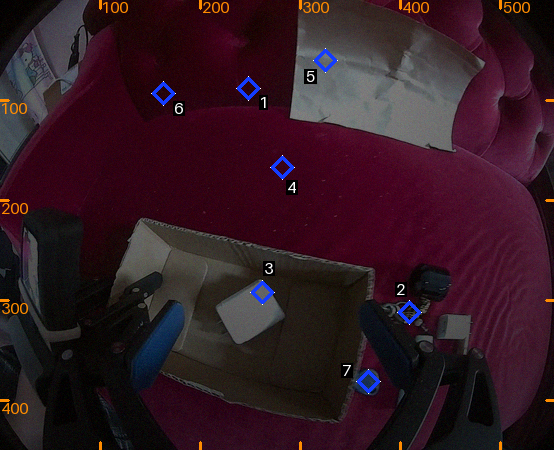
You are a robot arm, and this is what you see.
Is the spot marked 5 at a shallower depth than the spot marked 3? No.
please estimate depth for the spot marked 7 160 millimetres.
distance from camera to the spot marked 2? 182 millimetres.
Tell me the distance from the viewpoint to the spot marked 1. 316 millimetres.
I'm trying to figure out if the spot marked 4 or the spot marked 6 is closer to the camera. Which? The spot marked 4.
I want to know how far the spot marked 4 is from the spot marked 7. 267 millimetres.
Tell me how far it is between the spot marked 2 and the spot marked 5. 364 millimetres.
